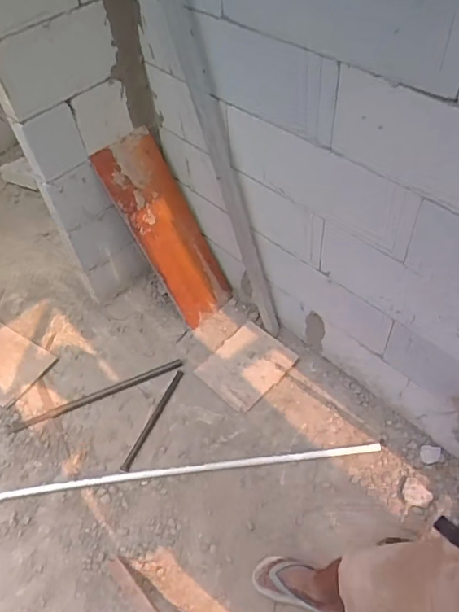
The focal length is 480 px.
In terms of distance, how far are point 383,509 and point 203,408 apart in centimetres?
61.0

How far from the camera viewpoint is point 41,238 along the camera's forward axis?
6.902ft

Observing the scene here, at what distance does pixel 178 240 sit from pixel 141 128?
1.228ft

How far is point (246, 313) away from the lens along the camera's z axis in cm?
177.1

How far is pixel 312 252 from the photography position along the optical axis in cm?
132.7

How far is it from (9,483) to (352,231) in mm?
1252

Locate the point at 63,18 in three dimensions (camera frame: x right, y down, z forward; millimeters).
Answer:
(-391, -675, 1123)

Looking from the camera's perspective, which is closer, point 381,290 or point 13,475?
point 381,290

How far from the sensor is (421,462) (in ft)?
4.643

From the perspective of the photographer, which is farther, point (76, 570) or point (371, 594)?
point (76, 570)

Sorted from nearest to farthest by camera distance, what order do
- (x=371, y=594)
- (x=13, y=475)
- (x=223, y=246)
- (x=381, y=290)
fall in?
(x=371, y=594) → (x=381, y=290) → (x=13, y=475) → (x=223, y=246)

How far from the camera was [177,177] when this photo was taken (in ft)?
5.182

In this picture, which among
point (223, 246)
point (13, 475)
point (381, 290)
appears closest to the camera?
point (381, 290)

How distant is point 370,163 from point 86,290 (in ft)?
4.072

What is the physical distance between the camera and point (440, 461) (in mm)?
1405

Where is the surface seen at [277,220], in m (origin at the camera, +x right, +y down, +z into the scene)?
(0.139, -0.250, 1.396)

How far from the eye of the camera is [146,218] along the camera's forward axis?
1.571m

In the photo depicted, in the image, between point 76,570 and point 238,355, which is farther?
point 238,355

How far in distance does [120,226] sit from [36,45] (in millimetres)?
570

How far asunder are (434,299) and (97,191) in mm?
1022

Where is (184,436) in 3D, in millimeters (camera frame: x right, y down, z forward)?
(-143, 413, 1513)

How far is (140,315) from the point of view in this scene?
71.12 inches

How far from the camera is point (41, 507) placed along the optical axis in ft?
4.570
